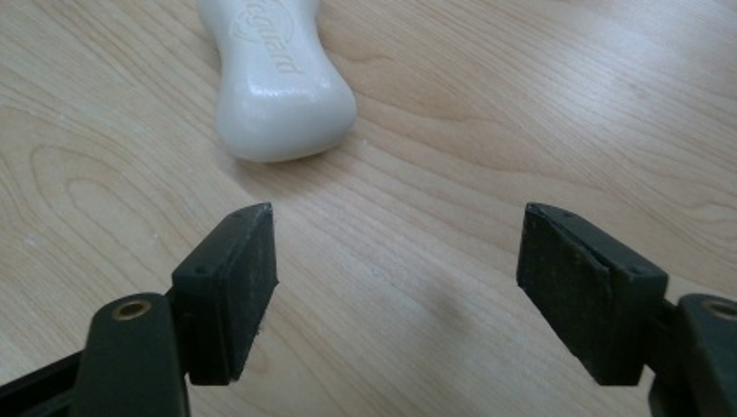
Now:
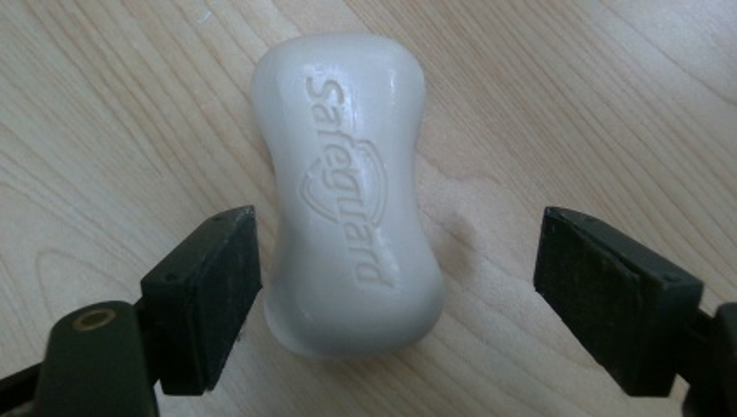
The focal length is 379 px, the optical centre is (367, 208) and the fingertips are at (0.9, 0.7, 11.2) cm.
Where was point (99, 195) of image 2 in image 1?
[85, 105]
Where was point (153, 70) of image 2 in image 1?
[128, 28]
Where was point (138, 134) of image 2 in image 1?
[116, 65]
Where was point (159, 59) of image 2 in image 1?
[131, 21]
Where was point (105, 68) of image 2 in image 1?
[92, 31]
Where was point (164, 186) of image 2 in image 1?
[136, 93]
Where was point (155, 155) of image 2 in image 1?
[130, 75]
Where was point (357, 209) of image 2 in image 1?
[273, 34]
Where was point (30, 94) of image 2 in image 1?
[34, 51]
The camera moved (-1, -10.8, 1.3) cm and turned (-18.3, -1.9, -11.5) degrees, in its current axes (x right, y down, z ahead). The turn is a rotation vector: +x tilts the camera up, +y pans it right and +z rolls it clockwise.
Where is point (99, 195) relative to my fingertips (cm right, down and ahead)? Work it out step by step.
Match in image 1: (85, 105)
Lens distortion: small
Without the rotation = (85, 105) rotated by (18.3, 1.9, 11.5) degrees = (98, -104)
Shift in y = -104 - 195 = -299 px
Pixels from centre = -104 - 208 = -312 px
Depth = (focal length × move down - pixels from centre × move ahead) / shift = (379 × (-10.8) - (-312) × 1.3) / (-299) = (-4093.2 - (-405.6)) / (-299) = -3687.6 / (-299) = 12.3 cm
Right of the camera = (x - centre x) × depth / focal length = (99 - 367) × 12.3 / 379 = -8.7 cm
Down from the camera = (y - centre y) × depth / focal length = (195 - 208) × 12.3 / 379 = -0.4 cm
Offset = (right, down, depth) - fingertips = (-8.7, -0.4, 12.3) - (0.9, 0.7, 11.2) = (-9.6, -1.1, 1.1) cm
Is that point where the fingertips would close? no
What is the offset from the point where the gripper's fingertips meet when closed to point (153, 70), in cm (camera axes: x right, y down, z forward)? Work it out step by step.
Match in image 1: (128, 28)
Lens distortion: small
Without the rotation = (128, 28) rotated by (18.3, 1.9, 11.5) degrees = (148, -208)
Shift in y = -208 - 70 = -278 px
Pixels from centre = -208 - 208 = -416 px
Depth = (focal length × move down - pixels from centre × move ahead) / shift = (379 × (-10.8) - (-416) × 1.3) / (-278) = (-4093.2 - (-540.8)) / (-278) = -3552.4 / (-278) = 12.8 cm
Right of the camera = (x - centre x) × depth / focal length = (153 - 367) × 12.8 / 379 = -7.2 cm
Down from the camera = (y - centre y) × depth / focal length = (70 - 208) × 12.8 / 379 = -4.7 cm
Offset = (right, down, depth) - fingertips = (-7.2, -4.7, 12.8) - (0.9, 0.7, 11.2) = (-8.1, -5.4, 1.6) cm
Is that point where the fingertips would close? no
